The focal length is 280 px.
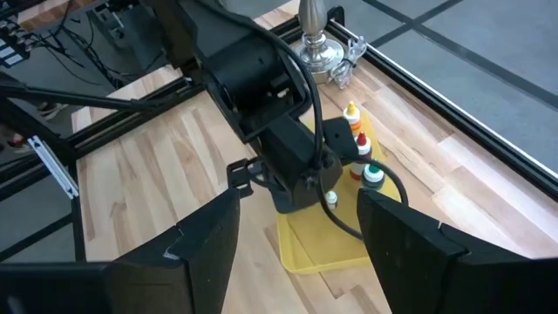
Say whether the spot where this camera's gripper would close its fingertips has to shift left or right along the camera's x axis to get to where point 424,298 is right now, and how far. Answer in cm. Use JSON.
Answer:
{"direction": "right", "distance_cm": 2.6}

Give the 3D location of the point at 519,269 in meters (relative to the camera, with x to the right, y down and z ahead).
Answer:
(0.040, 0.019, 0.046)

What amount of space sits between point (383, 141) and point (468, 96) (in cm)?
136.8

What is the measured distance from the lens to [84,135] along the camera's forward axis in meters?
0.703

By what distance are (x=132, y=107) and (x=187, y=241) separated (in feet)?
2.290

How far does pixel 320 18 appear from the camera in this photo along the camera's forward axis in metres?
0.571

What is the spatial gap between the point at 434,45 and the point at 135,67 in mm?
2035

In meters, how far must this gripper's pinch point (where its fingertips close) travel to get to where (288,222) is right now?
0.396

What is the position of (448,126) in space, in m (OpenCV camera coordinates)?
(0.322, -0.052, 0.529)

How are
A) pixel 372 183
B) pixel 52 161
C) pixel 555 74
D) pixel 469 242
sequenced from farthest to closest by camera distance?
pixel 555 74 > pixel 52 161 > pixel 372 183 > pixel 469 242

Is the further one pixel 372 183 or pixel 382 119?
pixel 382 119

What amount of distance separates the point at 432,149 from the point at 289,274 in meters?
0.335

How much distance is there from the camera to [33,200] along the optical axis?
179.8 centimetres

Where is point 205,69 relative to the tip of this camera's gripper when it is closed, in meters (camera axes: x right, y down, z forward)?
(-0.075, -0.095, 0.146)

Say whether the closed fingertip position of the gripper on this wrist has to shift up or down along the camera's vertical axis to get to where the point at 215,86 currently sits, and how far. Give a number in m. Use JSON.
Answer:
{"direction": "up", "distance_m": 0.080}

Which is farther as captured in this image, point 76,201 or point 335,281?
point 76,201

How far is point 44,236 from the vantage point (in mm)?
1622

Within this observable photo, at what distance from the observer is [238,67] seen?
0.820 feet

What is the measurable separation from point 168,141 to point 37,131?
0.881 feet

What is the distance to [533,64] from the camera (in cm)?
159.1

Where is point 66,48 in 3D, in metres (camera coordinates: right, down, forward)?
(-1.166, -0.589, 1.553)

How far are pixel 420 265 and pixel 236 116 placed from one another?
0.225 meters

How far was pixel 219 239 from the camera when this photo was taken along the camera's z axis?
74 millimetres

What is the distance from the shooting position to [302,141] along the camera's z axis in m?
0.257

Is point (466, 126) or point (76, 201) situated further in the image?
point (76, 201)

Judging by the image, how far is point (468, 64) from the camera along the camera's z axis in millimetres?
1687

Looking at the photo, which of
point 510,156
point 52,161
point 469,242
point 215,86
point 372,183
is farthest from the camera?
point 52,161
